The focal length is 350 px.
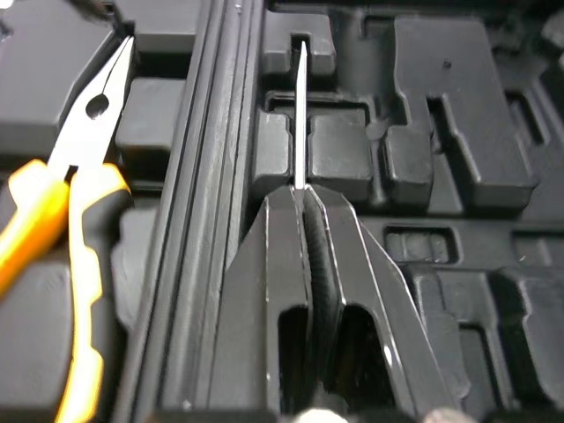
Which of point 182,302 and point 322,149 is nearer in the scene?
point 182,302

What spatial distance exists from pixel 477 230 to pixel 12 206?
156 mm

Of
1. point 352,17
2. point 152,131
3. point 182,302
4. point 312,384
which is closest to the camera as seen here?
point 312,384

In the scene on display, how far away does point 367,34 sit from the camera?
182 mm

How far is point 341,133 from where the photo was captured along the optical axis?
12.9 centimetres

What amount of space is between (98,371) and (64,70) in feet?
0.372

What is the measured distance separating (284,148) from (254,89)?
0.090ft

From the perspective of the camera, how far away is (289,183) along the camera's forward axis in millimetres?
122

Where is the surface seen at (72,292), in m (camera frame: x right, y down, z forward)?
(-0.061, 0.024, 0.098)

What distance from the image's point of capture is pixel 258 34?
14.6 centimetres

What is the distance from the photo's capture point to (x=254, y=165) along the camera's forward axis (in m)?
0.121

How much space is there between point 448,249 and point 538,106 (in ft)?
0.289

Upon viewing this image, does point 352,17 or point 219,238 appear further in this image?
point 352,17

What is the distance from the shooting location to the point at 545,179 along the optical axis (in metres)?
0.132

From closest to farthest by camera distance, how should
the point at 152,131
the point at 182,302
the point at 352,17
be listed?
the point at 182,302 → the point at 152,131 → the point at 352,17

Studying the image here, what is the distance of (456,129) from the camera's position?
5.17 inches

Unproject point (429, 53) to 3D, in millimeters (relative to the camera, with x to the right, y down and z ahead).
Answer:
(66, -70, 152)

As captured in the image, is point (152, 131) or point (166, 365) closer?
point (166, 365)

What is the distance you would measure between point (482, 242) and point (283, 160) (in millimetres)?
76

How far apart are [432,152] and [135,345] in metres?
0.116

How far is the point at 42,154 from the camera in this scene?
0.123 metres

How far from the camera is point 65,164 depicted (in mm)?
115

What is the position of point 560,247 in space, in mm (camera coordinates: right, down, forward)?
(98, 13, 119)
